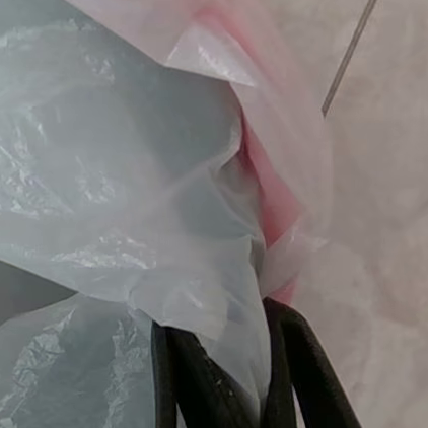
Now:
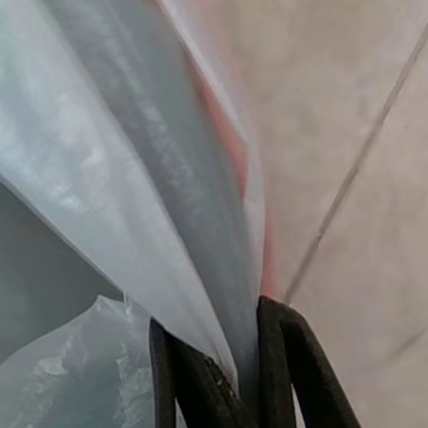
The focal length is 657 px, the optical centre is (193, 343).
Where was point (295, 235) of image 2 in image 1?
[312, 79]
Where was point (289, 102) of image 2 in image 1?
out of view
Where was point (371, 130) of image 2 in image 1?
out of view
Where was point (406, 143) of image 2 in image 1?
out of view
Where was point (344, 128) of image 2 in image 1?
out of view
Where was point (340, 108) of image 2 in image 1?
out of view
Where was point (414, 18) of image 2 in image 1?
out of view
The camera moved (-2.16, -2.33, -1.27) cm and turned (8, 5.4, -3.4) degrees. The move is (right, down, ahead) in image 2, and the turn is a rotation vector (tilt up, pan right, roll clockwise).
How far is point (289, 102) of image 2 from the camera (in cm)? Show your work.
Same point in image 1: out of view, so can't triangulate
Depth ≈ 34.0 cm
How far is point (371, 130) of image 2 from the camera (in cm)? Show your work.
Same point in image 1: out of view, so can't triangulate
Depth ≈ 33.6 cm
